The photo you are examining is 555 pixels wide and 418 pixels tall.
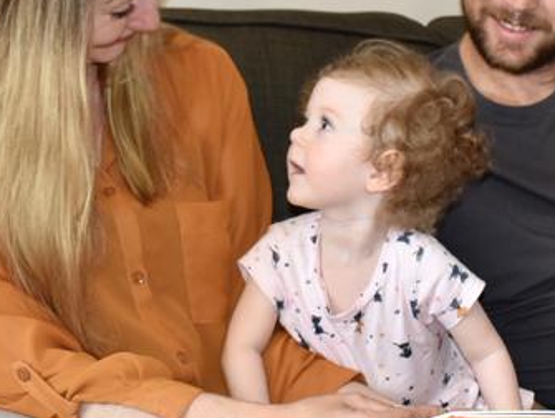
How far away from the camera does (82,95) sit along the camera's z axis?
5.35 feet

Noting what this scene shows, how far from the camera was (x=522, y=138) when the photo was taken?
1997 mm

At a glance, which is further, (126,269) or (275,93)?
(275,93)

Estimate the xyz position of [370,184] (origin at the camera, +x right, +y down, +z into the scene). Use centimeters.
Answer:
(12, -3, 179)

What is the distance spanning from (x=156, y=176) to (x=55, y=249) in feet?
0.69

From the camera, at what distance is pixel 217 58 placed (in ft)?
6.27

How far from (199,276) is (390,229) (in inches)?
10.3

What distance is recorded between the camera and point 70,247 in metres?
1.63

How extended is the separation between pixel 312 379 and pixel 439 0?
42.8 inches

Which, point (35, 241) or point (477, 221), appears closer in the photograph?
point (35, 241)

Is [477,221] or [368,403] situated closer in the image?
[368,403]

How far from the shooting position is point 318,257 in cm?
184

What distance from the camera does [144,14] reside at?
167 centimetres

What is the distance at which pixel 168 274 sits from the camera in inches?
70.5

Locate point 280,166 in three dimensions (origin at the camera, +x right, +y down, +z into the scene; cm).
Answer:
(1, -6, 211)

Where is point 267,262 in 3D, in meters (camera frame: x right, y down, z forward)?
(-0.01, 0.07, 1.82)

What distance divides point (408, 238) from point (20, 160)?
1.73ft

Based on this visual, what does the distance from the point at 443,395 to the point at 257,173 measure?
40cm

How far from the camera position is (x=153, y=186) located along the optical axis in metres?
1.77

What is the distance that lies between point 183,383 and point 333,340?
305mm

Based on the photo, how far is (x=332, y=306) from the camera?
6.01ft
